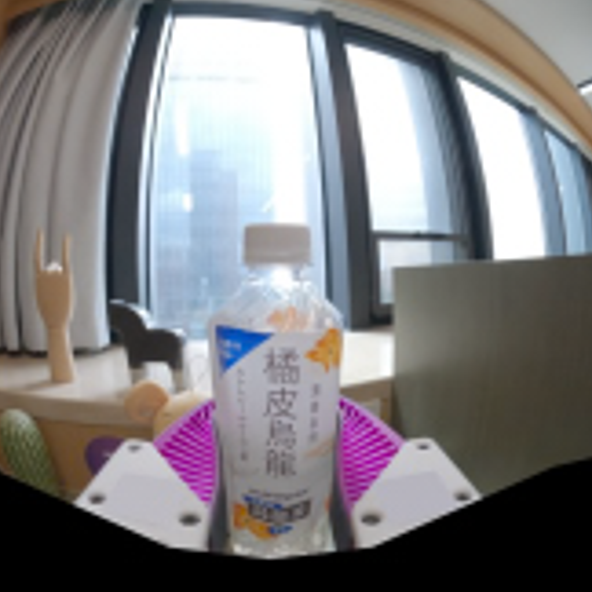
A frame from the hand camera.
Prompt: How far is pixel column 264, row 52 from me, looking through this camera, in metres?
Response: about 1.085 metres

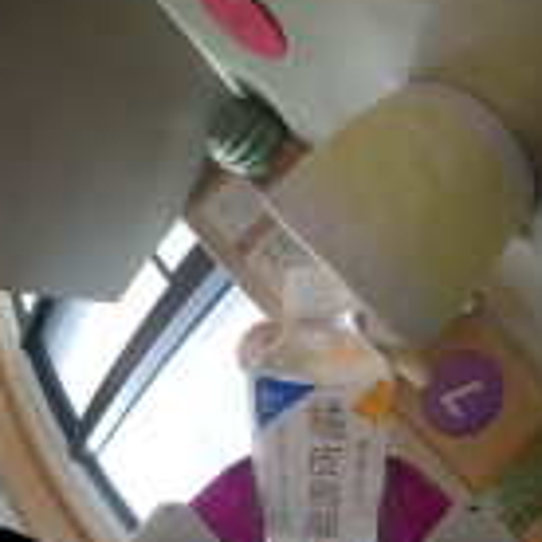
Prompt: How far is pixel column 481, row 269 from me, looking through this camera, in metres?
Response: about 0.111 metres

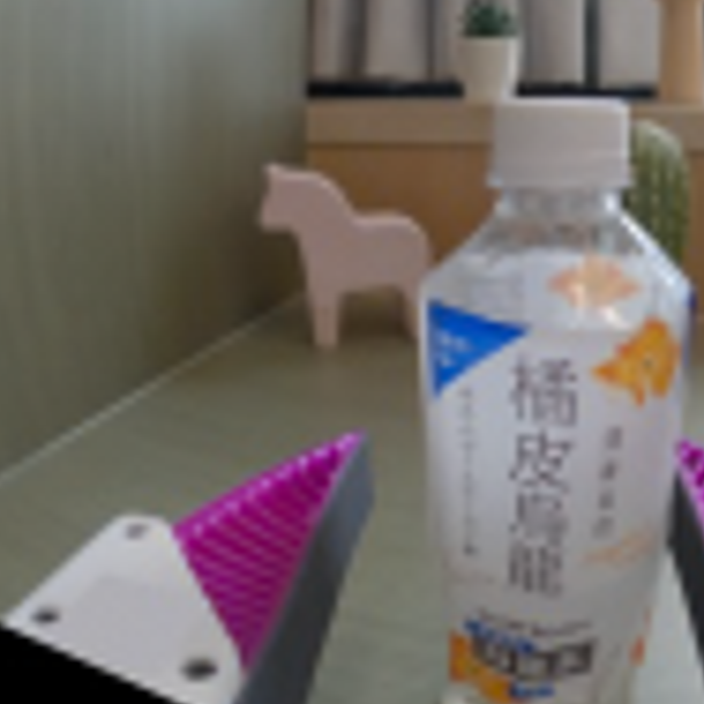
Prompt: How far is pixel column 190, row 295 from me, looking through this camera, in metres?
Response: about 0.552 metres

